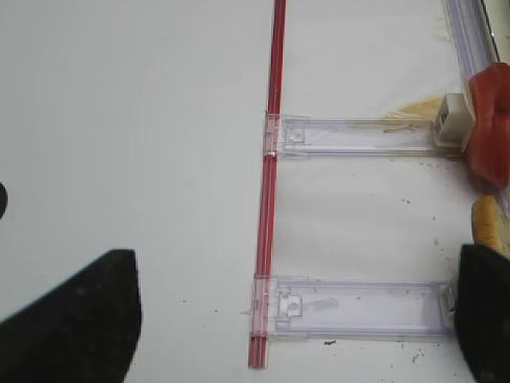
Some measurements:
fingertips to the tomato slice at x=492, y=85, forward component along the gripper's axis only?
253 millimeters
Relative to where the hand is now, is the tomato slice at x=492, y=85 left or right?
Right
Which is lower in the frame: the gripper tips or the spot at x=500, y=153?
The gripper tips
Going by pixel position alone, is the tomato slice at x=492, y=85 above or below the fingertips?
Above
